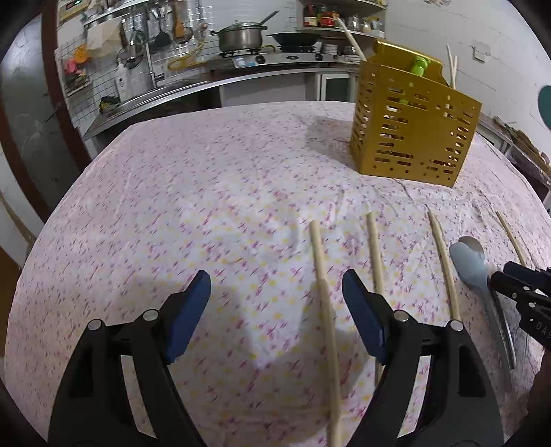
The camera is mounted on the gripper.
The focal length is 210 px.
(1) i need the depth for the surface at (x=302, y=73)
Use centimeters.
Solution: Approx. 99.3 centimeters
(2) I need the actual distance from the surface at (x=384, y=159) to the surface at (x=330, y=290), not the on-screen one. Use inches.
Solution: Approx. 6.5 inches
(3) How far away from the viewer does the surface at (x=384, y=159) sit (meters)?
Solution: Approx. 0.215 meters
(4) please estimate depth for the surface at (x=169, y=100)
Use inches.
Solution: Approx. 26.3 inches
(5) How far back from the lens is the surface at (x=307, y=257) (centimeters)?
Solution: Approx. 15.8 centimeters
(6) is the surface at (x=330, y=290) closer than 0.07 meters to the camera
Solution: Nope
